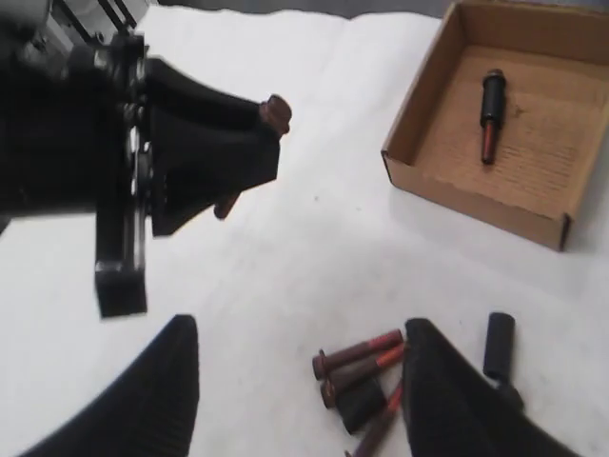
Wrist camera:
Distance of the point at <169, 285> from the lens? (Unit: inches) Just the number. 17.0
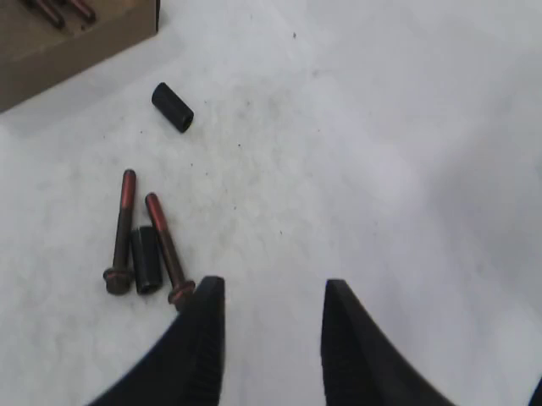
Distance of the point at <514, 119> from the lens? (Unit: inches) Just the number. 16.3
